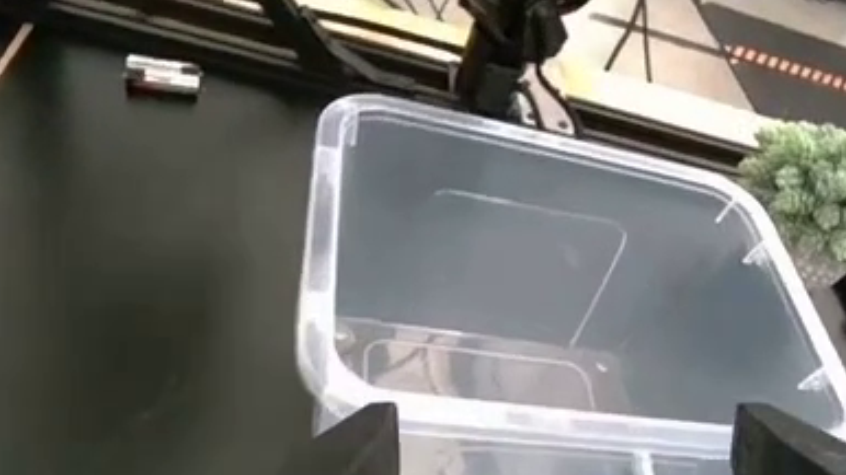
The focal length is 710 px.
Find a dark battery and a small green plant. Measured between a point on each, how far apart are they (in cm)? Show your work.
Dark battery: at (158, 77), depth ≈ 53.0 cm
Small green plant: at (833, 180), depth ≈ 54.2 cm
Difference across the image ≈ 51.8 cm
Depth difference = 54.2 - 53.0 = 1.2 cm
Total distance = sqrt(difference across the image^2 + depth difference^2) = sqrt(51.8^2 + 1.2^2) = 51.8 cm
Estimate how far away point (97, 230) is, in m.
0.436
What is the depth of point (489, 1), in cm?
52.5
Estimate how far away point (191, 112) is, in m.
0.534
